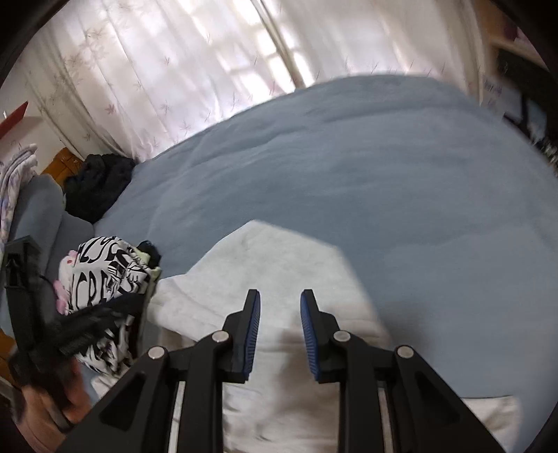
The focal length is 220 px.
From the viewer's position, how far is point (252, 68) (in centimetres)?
71.2

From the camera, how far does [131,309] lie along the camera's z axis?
0.896ft

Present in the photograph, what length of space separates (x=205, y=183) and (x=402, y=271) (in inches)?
18.03

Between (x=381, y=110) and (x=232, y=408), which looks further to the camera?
(x=381, y=110)

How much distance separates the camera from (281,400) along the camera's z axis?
16.6cm

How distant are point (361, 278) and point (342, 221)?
0.294 feet

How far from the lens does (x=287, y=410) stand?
6.22 inches

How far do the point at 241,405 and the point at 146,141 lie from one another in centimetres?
127.7

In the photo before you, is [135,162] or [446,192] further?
[135,162]

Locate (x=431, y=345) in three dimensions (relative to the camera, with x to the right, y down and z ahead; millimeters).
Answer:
(152, 107, 155)

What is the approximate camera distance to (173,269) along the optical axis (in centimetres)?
35.6

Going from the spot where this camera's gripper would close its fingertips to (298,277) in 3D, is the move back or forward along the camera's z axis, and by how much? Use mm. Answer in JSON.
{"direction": "forward", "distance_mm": 88}

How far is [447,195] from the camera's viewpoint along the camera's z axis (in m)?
0.239

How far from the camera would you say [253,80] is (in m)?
0.760

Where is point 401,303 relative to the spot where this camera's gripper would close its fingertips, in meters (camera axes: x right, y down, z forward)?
(0.129, 0.032, 0.066)

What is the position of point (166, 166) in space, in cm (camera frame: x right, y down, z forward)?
(-47.1, -30.3, 75.1)

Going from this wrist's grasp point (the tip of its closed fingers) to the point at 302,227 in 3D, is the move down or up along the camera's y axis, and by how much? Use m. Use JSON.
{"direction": "up", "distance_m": 0.054}

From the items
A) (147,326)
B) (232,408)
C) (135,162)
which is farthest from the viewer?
(135,162)

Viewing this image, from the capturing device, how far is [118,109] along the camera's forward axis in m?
0.731

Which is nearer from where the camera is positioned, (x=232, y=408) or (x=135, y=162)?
(x=232, y=408)

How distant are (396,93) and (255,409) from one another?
0.770 m

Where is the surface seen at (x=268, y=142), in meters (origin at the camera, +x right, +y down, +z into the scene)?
(-0.031, -0.249, 0.506)

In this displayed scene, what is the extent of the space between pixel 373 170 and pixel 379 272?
18.1 cm

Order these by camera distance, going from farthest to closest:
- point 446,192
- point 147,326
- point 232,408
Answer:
point 147,326
point 446,192
point 232,408

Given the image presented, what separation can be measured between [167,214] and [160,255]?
5.26 inches

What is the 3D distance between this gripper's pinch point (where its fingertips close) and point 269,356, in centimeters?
9.9

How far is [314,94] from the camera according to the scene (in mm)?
622
